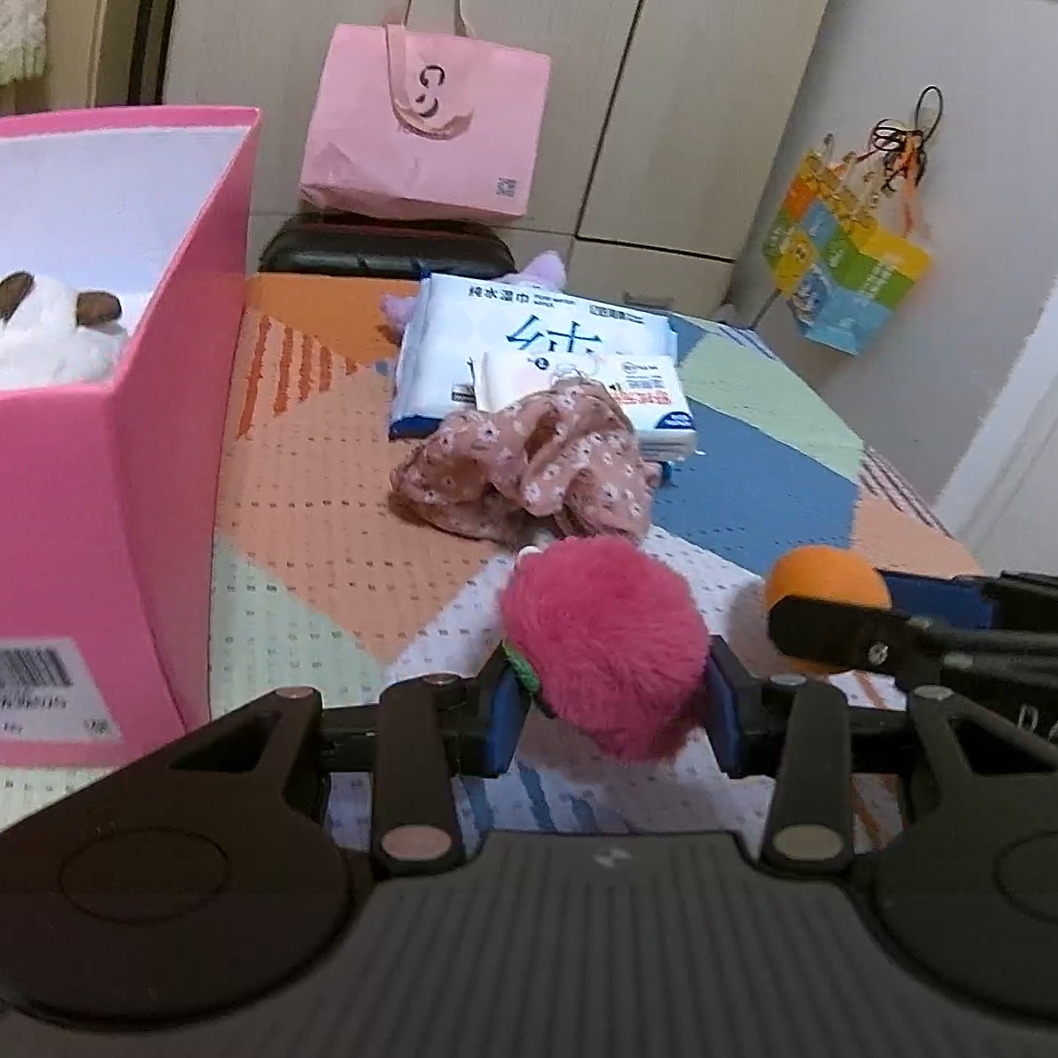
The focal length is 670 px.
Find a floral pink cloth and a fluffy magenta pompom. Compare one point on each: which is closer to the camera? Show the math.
Floral pink cloth: pixel (562, 452), depth ~ 20.7 cm
Fluffy magenta pompom: pixel (612, 634), depth ~ 12.3 cm
Compare the depths: 12.3 < 20.7
Closer: fluffy magenta pompom
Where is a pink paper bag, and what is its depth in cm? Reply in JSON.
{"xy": [423, 125], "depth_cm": 76.2}
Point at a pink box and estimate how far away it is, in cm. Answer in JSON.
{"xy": [46, 520], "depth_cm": 7.8}
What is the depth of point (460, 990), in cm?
3.9
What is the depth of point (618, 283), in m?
1.175
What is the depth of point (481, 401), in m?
0.241
